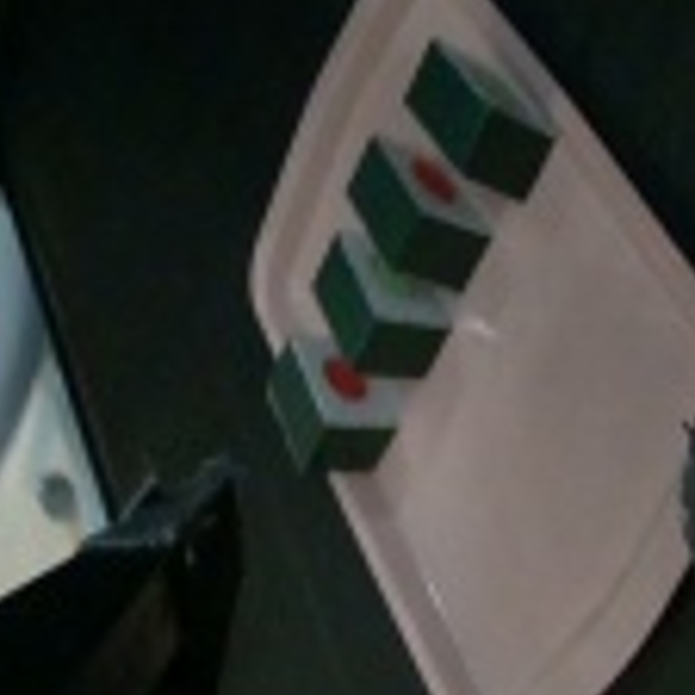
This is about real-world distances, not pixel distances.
Input: How far is point (232, 3) to point (586, 573)? Tell me briefly.
Output: Just about 30.7 centimetres.
Input: So which is further, point (387, 108) or point (201, 245)? Answer in a sentence.
Output: My answer is point (201, 245).
Input: What's the distance to point (232, 3) from the camera position? Tell me briefly.
Output: 51.1 centimetres or so.
Input: point (505, 238) further from lens than point (158, 300)
Write 1 for yes and 0 for no.
Output: 0
Input: Say the depth of point (586, 573). Tell me briefly.
Output: Around 31.1 centimetres.
Input: What's the camera's distance to point (592, 530)? Tell me briefly.
Output: About 31.0 centimetres.
Input: How far is it from point (592, 530) over to point (505, 238)? Tell me briefly.
Output: About 8.7 centimetres, straight-line.
